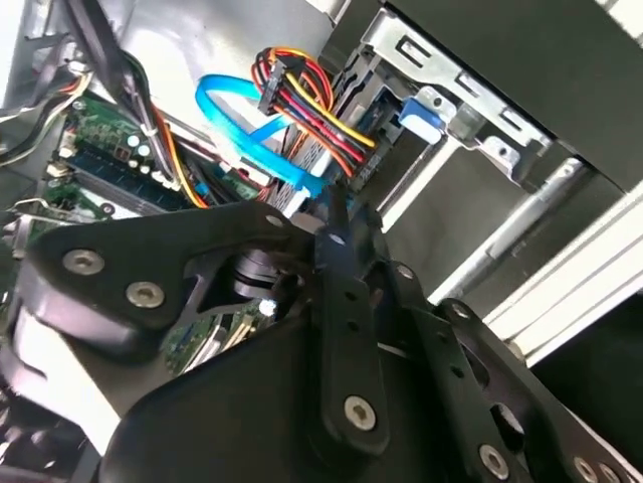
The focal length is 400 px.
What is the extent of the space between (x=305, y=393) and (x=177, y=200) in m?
0.270

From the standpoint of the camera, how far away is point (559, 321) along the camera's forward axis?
434 mm

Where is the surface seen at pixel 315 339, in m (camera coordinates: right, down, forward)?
(-0.001, 0.020, 0.079)

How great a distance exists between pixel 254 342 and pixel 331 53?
9.9 centimetres

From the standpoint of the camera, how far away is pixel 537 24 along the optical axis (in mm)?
124

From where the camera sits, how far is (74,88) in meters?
0.261

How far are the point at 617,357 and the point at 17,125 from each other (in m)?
0.813

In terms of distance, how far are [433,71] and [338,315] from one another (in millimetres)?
97

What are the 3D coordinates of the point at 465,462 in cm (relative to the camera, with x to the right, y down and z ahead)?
(2.3, 3.6, 6.3)

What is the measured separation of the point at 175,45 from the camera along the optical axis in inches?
11.11

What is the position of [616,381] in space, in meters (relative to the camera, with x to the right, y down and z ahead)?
(0.449, 0.215, 0.596)

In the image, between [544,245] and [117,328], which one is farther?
[544,245]

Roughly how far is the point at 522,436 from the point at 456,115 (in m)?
0.119

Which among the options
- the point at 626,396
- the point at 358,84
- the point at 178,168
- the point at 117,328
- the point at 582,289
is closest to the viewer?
the point at 117,328

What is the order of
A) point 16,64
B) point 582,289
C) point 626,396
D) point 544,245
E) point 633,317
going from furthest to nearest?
point 633,317 > point 626,396 > point 582,289 > point 544,245 > point 16,64

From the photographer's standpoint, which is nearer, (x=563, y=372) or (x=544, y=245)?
(x=544, y=245)

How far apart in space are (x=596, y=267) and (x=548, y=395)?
37.5 cm

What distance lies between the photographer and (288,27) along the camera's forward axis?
278mm

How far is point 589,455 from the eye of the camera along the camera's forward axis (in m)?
0.081

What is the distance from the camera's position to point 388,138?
0.530 feet

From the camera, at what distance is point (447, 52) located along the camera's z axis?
0.130 meters

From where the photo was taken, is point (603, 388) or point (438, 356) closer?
point (438, 356)

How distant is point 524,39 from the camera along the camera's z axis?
126mm
